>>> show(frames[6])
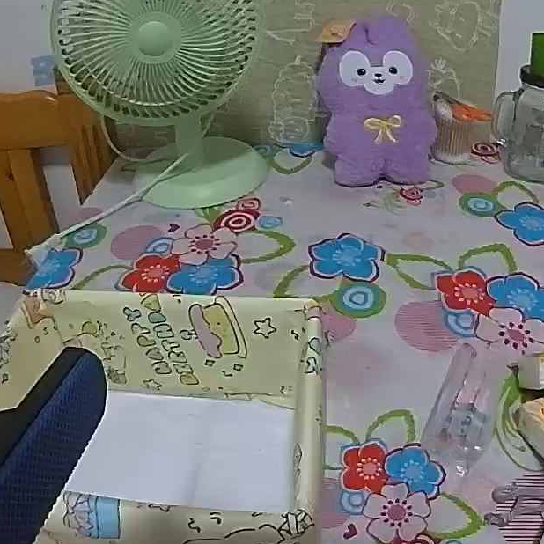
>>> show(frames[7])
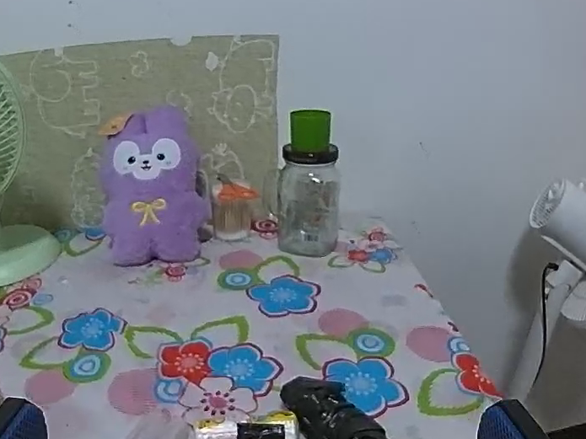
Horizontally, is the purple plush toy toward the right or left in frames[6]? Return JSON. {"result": "right"}
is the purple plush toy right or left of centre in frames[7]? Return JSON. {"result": "left"}
